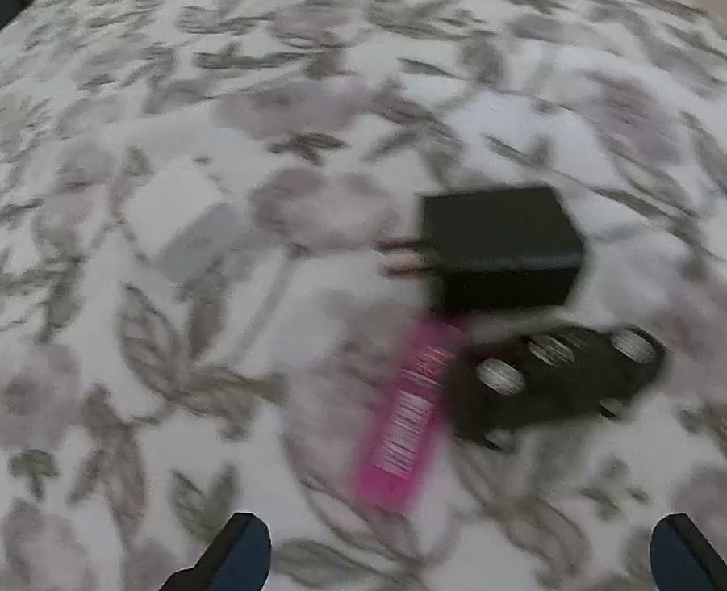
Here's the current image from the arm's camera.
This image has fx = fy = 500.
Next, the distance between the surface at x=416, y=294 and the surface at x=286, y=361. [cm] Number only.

5.4

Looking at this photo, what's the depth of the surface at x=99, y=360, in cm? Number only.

19.3

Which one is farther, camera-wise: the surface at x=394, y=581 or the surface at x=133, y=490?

surface at x=133, y=490

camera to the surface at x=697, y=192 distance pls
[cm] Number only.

18.7

